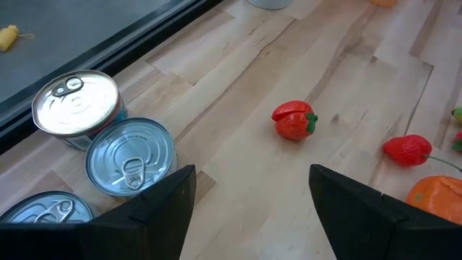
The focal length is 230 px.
Looking from the bottom of the picture upward, is the orange seen at 437,198 seen earlier than the strawberry seen at 408,150?
Yes.

In image coordinates where y increases downward, which object has the smaller y value: the orange seen at 437,198 or the small red tomato seen at 294,120?
The small red tomato.

Poking the small red tomato seen at 294,120 so it drifts toward the orange seen at 437,198: left or right side, as the camera sees it?
Left.

Which way, right or left, would I slide the gripper in a photo edit to move it toward the strawberry seen at 408,150?
Right.

After mirroring the image top-to-bottom, is the orange seen at 437,198 on the right or left side?
Right.

